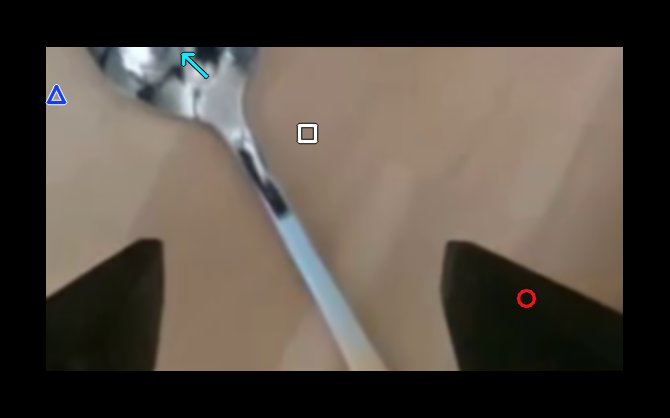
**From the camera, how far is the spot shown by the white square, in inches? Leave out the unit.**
6.0

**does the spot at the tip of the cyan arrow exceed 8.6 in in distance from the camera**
no

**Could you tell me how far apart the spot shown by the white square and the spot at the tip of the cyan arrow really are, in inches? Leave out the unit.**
1.5

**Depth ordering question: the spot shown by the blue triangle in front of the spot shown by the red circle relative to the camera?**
no

